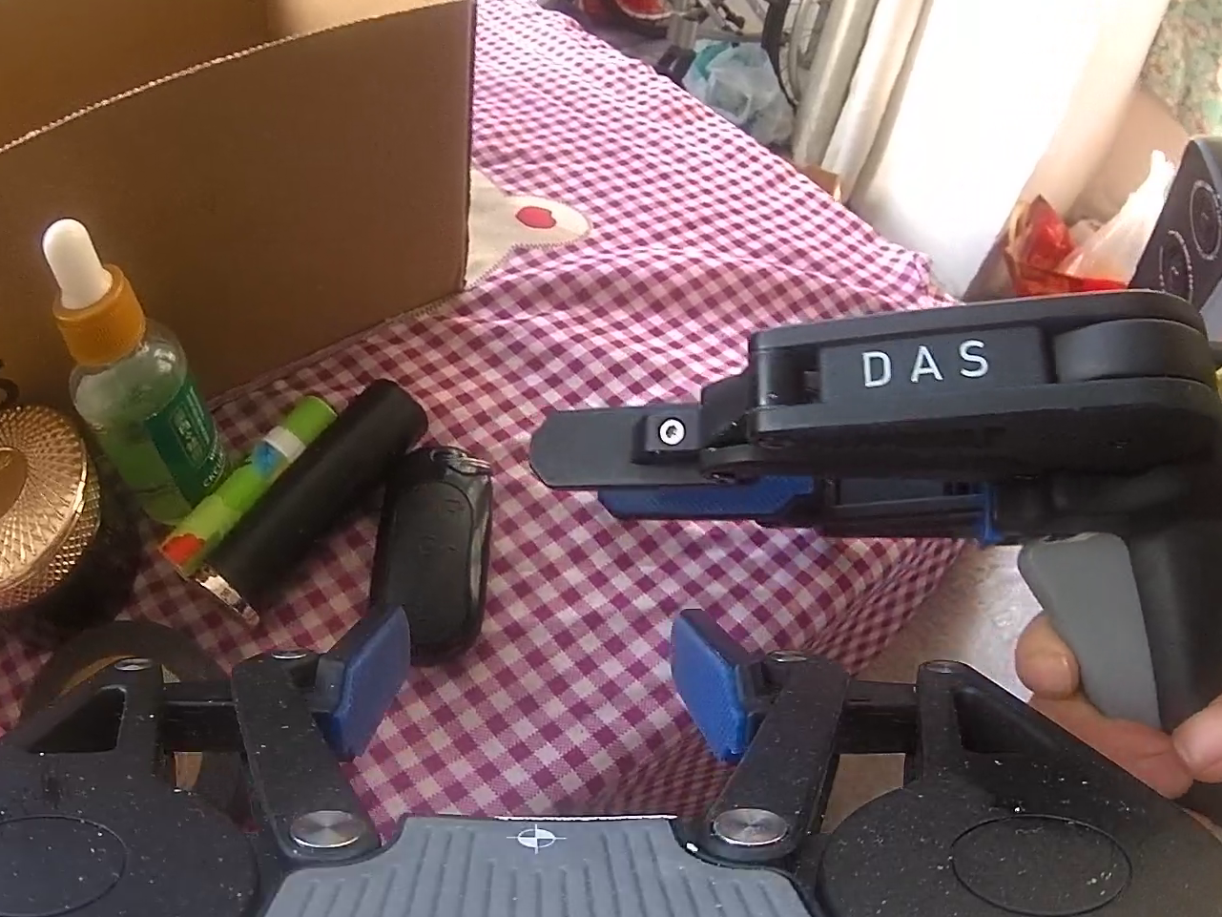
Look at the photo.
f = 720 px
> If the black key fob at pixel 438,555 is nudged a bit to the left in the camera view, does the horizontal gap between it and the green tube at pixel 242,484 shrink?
yes
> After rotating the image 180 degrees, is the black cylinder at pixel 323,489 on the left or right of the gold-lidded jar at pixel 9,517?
left
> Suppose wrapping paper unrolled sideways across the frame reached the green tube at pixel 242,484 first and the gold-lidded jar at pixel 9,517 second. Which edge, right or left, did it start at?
right
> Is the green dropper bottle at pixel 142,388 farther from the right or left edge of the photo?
right
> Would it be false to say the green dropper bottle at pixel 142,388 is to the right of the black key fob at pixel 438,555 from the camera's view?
yes
